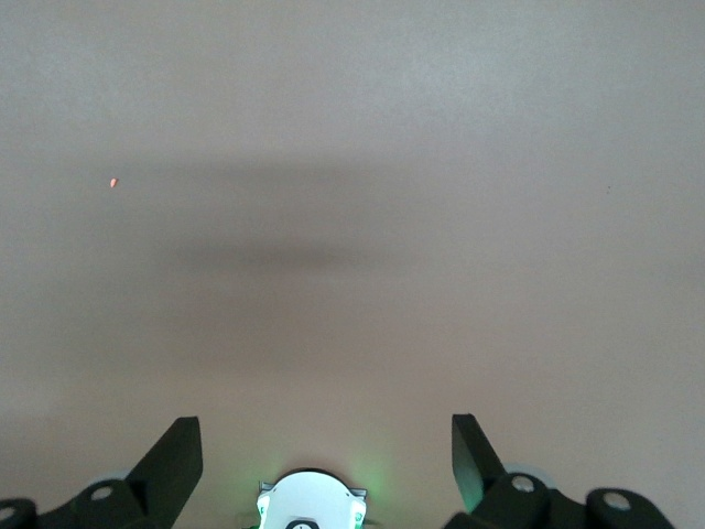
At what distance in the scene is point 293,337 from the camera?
0.649 m

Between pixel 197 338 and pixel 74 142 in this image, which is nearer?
pixel 74 142

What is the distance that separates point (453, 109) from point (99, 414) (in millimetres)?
742

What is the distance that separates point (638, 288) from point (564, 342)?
4.91 inches

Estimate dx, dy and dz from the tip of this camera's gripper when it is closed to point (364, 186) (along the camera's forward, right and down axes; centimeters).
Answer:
(40.3, 2.2, -16.5)

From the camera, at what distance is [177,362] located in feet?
2.218

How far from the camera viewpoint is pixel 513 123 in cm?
53.0

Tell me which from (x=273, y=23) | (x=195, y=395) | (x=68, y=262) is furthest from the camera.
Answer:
(x=195, y=395)

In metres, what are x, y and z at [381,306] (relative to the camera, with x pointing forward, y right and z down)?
(0.624, 0.038, 0.059)

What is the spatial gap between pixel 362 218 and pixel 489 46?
259mm

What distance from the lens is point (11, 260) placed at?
631 millimetres

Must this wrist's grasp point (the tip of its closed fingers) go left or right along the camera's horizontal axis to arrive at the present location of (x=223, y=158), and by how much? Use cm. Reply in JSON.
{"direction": "left", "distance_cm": 16.4}

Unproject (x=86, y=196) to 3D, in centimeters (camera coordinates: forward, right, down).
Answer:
(59.2, -37.6, -9.7)

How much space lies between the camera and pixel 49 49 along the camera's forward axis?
0.530 m

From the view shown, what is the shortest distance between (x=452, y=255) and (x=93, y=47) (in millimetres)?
532

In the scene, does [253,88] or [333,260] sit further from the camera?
[333,260]

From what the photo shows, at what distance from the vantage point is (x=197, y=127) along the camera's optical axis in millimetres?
552

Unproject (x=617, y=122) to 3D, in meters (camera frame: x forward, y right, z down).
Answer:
(0.523, 0.324, -0.177)

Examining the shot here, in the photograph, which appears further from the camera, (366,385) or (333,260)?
(366,385)

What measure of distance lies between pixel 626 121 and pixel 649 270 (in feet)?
0.681

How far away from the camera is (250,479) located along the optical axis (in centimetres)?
75.2

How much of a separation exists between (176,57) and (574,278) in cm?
60.0

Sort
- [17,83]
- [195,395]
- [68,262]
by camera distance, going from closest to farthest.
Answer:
1. [17,83]
2. [68,262]
3. [195,395]

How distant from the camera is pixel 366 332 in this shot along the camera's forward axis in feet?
2.098

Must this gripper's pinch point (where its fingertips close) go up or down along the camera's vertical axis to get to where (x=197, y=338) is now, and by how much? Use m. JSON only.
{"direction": "down", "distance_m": 0.053}

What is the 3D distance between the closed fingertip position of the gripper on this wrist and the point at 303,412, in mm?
566

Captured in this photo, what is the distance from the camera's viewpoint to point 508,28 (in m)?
0.495
